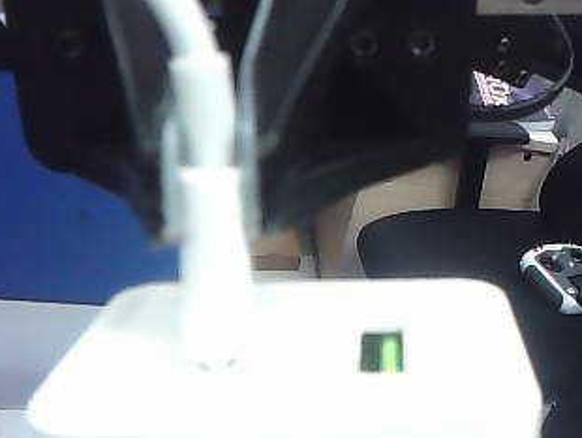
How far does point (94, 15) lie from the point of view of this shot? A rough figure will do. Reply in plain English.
Estimated at 6 inches.

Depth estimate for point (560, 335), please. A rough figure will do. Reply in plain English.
57 inches or so.

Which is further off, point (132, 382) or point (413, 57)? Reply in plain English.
Point (413, 57) is the more distant one.

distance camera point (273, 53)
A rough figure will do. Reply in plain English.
Approximately 5 inches.

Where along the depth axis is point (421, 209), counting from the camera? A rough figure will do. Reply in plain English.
Maybe 72 inches.

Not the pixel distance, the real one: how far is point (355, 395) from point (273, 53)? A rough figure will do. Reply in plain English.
My estimate is 3 inches.

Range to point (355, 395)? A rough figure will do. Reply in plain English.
That's 3 inches.

